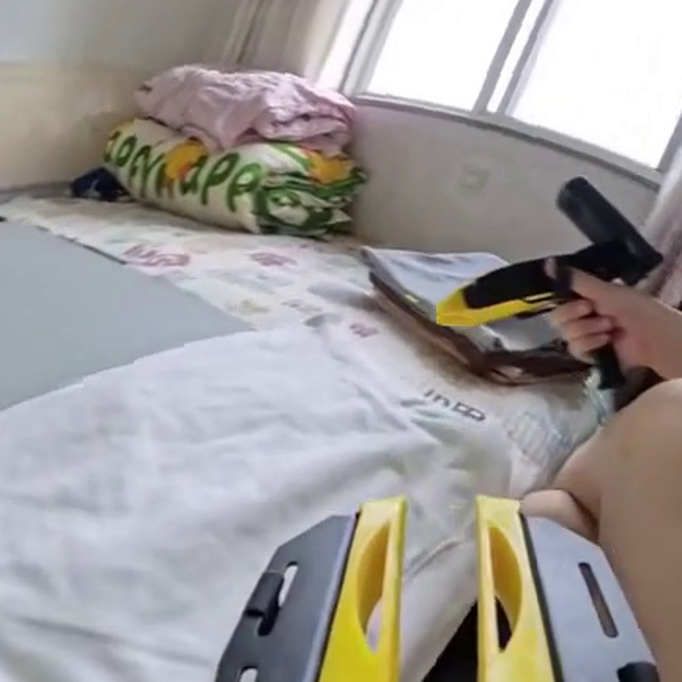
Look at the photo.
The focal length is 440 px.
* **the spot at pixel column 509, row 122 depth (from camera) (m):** 1.80
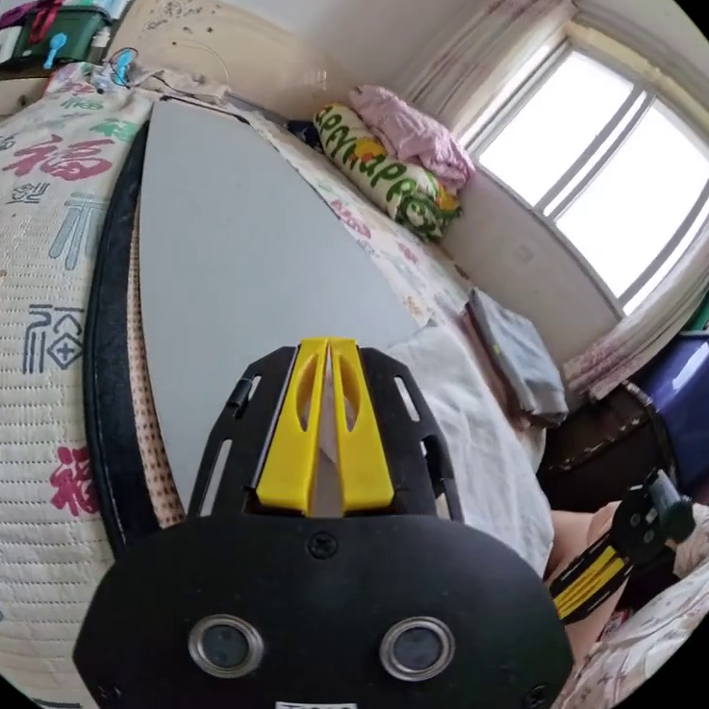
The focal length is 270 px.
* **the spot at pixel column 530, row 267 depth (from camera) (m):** 1.53
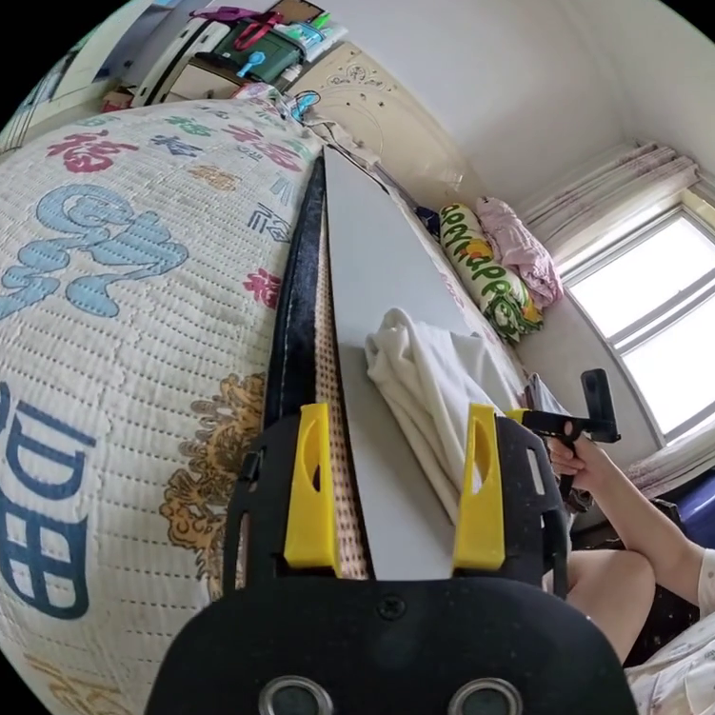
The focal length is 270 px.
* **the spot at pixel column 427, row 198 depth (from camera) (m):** 2.41
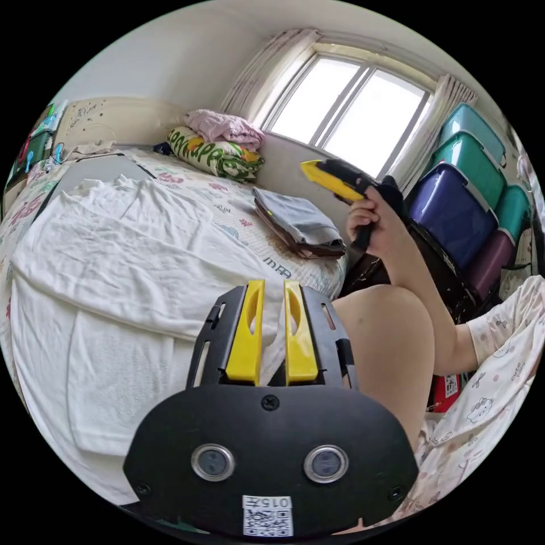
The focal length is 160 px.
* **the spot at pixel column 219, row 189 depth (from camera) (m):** 0.93
